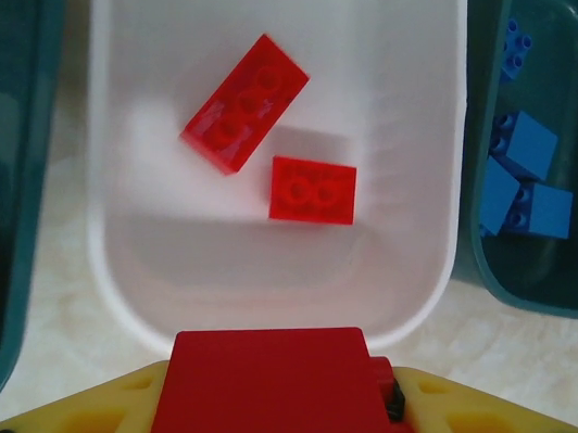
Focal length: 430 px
distance from camera to the surface at (127, 307) (cm) = 14.8
farther one between the surface at (218, 358) and the surface at (273, 208) = surface at (273, 208)
farther target (the surface at (476, 181), the surface at (387, 158)) = surface at (387, 158)
est. distance the surface at (476, 181) to the surface at (218, 358) (cm) = 17.9
the surface at (1, 74) observed depth (cm) = 18.6
